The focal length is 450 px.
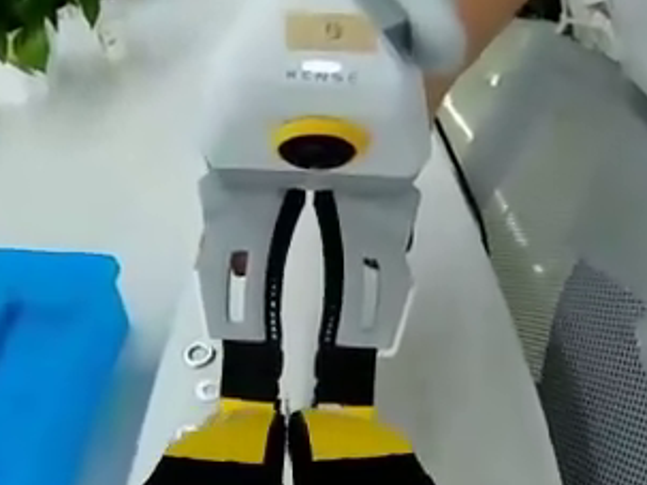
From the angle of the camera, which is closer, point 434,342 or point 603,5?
point 434,342

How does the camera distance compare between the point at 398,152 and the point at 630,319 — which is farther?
the point at 630,319

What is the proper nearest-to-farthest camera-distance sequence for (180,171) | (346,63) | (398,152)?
(346,63) → (398,152) → (180,171)

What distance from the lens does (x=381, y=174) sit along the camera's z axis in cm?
15.1

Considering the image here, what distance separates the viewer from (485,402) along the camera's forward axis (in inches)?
9.27

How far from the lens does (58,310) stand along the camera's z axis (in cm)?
27.5

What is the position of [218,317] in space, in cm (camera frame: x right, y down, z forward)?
(-3.8, 2.8, 16.3)

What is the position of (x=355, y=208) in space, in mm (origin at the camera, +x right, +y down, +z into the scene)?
(12, -13, 172)

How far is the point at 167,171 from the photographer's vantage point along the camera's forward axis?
425 mm

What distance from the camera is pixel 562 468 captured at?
0.223 meters

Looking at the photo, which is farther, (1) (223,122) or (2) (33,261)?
(2) (33,261)

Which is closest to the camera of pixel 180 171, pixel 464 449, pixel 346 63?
pixel 346 63

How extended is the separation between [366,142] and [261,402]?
99mm

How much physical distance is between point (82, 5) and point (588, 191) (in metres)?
0.693

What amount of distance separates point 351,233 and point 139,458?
16.3 centimetres

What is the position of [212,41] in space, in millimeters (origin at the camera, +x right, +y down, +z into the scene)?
(-212, -390, 796)

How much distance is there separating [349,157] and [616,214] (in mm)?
240

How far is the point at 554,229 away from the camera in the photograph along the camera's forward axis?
0.316 meters

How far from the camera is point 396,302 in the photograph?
16.8cm

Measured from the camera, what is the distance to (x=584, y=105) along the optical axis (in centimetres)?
29.8

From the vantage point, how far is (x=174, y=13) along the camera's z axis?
106.1cm

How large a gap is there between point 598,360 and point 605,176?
0.427 feet

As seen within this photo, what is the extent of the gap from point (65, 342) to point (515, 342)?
29.2cm
